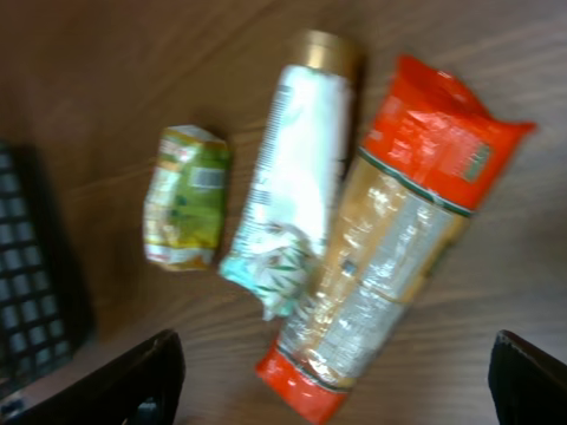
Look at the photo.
- How long does the yellow-green packet @ [184, 204] measure from end to end, in cm?
= 13.5
- For the yellow-green packet @ [184, 204], is its width over 3.4 centimetres? (Y/N)
= Y.
